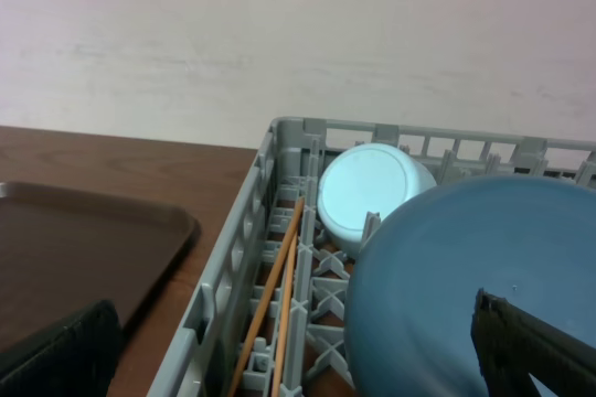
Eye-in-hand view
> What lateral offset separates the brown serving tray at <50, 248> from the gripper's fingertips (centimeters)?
25.0 left
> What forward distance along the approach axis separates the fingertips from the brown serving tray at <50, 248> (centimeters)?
24.1
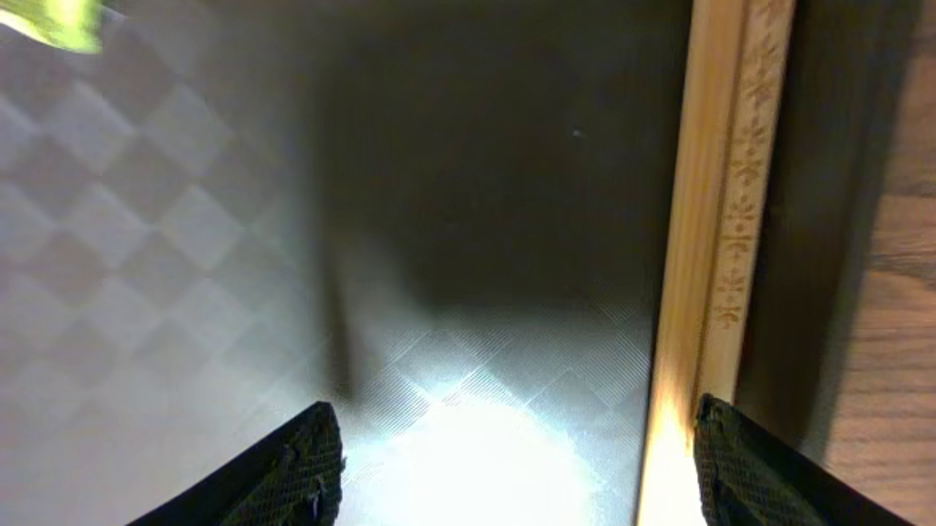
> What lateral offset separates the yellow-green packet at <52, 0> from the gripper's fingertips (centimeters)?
7.3 left
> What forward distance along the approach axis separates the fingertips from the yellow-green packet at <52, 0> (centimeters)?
2.0
